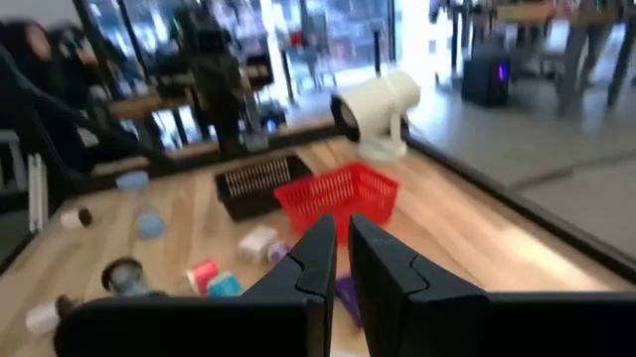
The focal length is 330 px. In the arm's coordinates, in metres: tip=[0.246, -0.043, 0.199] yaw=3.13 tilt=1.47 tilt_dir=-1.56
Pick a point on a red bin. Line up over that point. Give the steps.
Red bin: at (348, 191)
Spot straight below the gripper: below the image
Error right in the image ≈ 0.008 m
Error up in the image ≈ 0.375 m
Image right, in the arm's axes = (cos(yaw), sin(yaw)) = (cos(3.13), sin(3.13)) = (-1.000, 0.012)
Image up, in the arm's axes = (-sin(yaw), cos(yaw)) = (-0.012, -1.000)
Move = error right × image right + error up × image up = 0.008 × (-1.000, 0.012) + 0.375 × (-0.012, -1.000) = (-0.013, -0.375) m
Goal = tip + move = (0.246, -0.043) + (-0.013, -0.375) = (0.233, -0.418) m
Distance to move = √((-0.013)² + (-0.375)²) = 0.375 m
Lined up before moving (within 0.02 m)? 0.375 ≥ 0.02, so no
